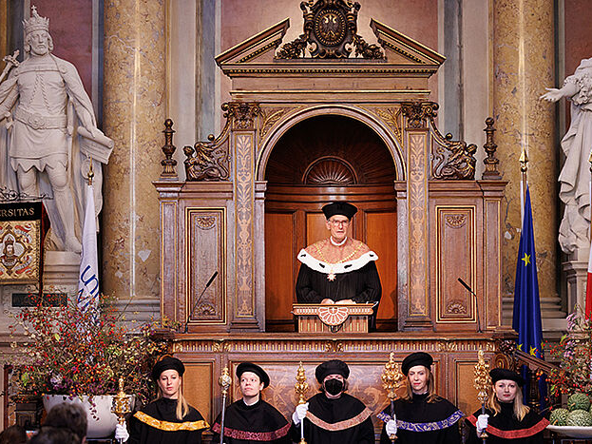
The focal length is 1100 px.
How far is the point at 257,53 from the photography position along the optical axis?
1115cm

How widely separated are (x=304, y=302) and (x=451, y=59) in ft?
14.0

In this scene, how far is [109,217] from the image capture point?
12479 millimetres

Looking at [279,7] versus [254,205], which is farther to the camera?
[279,7]

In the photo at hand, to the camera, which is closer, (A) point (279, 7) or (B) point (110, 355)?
(B) point (110, 355)

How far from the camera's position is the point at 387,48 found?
1114cm

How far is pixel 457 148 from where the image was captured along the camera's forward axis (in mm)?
11079

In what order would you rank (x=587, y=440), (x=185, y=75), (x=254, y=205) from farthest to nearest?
(x=185, y=75) → (x=254, y=205) → (x=587, y=440)

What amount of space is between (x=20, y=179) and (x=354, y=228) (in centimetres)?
375

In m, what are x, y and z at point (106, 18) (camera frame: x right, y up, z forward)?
(-2.18, 2.35, 12.72)

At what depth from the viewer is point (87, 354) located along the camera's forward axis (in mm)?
9415

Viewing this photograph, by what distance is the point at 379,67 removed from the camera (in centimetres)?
1112

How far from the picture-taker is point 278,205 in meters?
12.2

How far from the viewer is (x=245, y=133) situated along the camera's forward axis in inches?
440

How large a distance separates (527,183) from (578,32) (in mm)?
2165

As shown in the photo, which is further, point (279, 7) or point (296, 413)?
point (279, 7)

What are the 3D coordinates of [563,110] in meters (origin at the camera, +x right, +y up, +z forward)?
(3.18, 1.32, 12.93)

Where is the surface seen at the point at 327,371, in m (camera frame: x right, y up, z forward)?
(0.27, -1.28, 9.42)

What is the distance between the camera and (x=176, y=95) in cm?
1357

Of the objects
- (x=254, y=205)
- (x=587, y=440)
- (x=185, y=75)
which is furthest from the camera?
(x=185, y=75)

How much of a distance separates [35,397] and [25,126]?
374 centimetres

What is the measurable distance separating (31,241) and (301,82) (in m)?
3.28

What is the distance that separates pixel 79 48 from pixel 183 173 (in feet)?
6.43
